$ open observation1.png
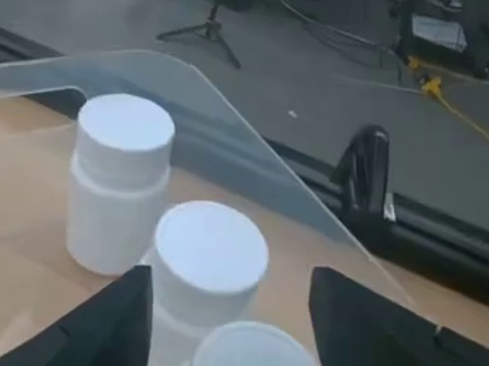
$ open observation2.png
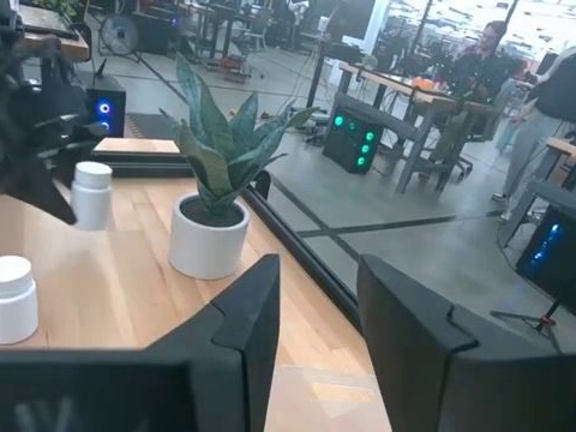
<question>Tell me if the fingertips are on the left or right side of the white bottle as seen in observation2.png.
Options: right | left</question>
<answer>right</answer>
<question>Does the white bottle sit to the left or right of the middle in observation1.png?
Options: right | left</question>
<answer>left</answer>
